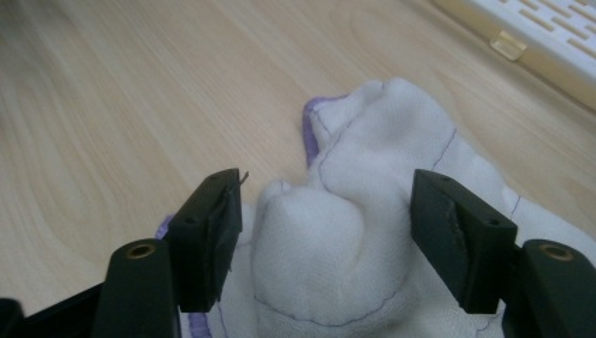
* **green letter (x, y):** No green letter in view
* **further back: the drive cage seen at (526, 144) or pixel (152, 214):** Can't see any drive cage
* **cloth in view:** Yes
